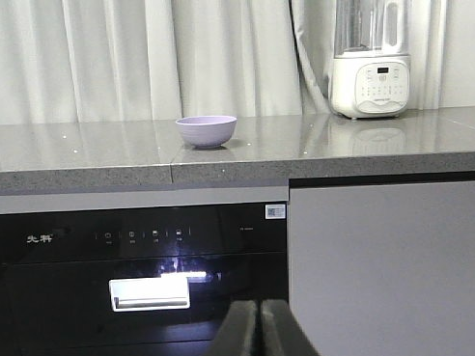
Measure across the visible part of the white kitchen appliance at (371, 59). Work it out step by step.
Real size ≈ 20.2 cm
Edge pixels: (334, 59), (409, 59)
Size in the image = 409 − 334 = 75 px
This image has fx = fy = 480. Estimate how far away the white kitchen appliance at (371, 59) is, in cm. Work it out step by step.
Depth = focal length × real size / size in the image = 480 × 20.2 / 75 = 129.3 cm
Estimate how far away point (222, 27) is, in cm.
143.1
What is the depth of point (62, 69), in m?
1.475
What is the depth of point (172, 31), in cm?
142.6
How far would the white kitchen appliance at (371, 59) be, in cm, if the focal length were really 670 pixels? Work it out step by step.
Depth = focal length × real size / size in the image = 670 × 20.2 / 75 = 180.5 cm
